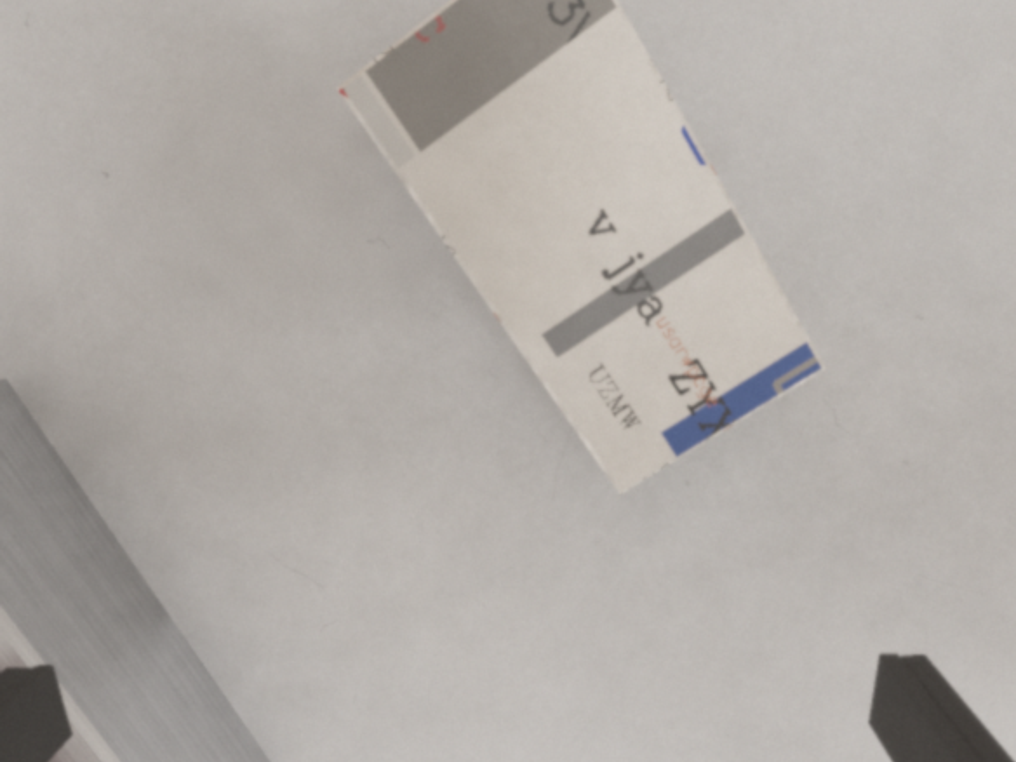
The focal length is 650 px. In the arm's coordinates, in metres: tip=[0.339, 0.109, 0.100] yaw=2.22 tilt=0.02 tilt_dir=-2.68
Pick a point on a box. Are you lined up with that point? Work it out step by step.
Box: at (585, 218)
Spot straight below the gripper: (506, 471)
Gap right in the picture ≈ 0.015 m
Gap up in the picture ≈ 0.053 m
Picture right, in the arm's axes = (cos(yaw), sin(yaw)) = (cos(2.22), sin(2.22)) = (-0.605, 0.797)
Picture up, in the arm's axes = (-sin(yaw), cos(yaw)) = (-0.797, -0.605)
Move = gap right * picture right + gap up * picture up = 0.015 * (-0.605, 0.797) + 0.053 * (-0.797, -0.605) = (-0.051, -0.020) m
New position = tip + move = (0.339, 0.109) + (-0.051, -0.020) = (0.288, 0.089) m
Distance to move = sqrt((-0.051)^2 + (-0.020)^2) = 0.055 m
Lined up (within 0.02 m)? 0.055 >= 0.02, so no
